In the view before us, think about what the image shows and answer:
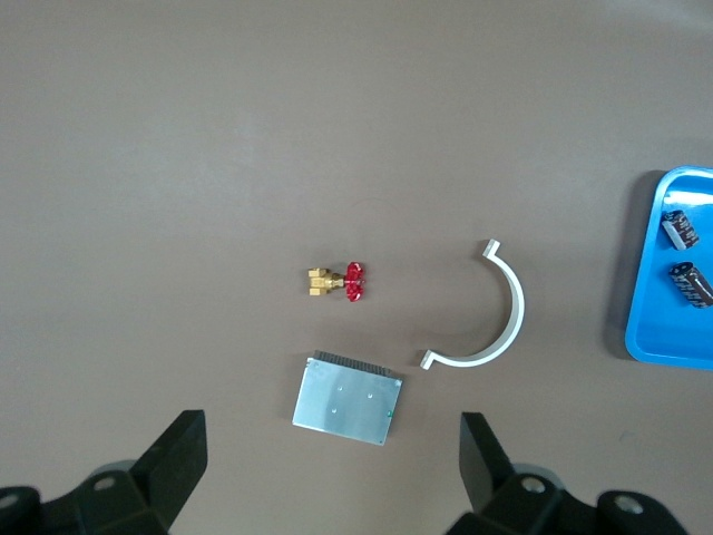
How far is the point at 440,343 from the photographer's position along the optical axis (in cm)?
61.0

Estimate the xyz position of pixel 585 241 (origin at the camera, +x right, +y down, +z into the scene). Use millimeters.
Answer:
(309, -42, 590)

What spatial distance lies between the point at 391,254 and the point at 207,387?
0.326 meters

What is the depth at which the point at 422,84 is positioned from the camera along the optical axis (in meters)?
0.563

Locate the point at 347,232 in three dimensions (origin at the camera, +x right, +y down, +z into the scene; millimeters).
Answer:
(-18, -54, 590)

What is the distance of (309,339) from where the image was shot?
61.0 centimetres

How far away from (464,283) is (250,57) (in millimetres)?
414

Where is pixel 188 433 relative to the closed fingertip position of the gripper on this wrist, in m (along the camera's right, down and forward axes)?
(-0.043, -0.012, -0.030)

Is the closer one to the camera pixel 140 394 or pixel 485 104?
pixel 485 104

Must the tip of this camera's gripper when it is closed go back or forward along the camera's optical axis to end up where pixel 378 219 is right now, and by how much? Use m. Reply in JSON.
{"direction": "forward", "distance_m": 0.423}

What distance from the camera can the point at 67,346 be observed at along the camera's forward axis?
2.015 feet

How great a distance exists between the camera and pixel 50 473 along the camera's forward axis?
2.102ft

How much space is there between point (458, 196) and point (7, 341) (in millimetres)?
670

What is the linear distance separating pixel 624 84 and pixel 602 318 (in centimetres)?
31.5

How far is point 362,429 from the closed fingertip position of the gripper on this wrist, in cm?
44.9

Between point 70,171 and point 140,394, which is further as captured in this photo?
point 140,394

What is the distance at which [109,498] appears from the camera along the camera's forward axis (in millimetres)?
99

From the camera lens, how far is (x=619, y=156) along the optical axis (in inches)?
22.60

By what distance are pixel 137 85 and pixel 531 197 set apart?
54.6 cm

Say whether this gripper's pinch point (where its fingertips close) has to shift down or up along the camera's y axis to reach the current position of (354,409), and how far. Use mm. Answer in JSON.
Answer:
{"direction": "down", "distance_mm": 123}

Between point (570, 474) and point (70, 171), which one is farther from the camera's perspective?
point (570, 474)

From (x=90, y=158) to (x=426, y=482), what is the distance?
0.658m

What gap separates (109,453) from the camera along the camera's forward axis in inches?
25.04

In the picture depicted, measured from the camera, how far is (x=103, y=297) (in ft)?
1.983

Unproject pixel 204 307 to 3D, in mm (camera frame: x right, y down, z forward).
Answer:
(-219, 49, 605)
